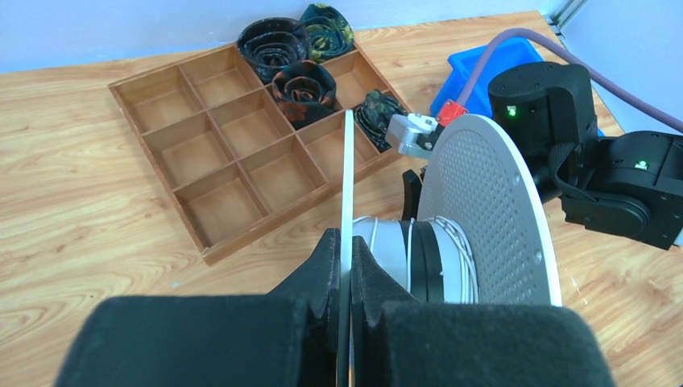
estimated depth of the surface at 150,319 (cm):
3
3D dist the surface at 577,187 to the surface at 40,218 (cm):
56
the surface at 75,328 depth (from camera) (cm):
37
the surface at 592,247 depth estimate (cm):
55
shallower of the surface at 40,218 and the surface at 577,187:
surface at 577,187
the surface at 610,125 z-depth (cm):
67
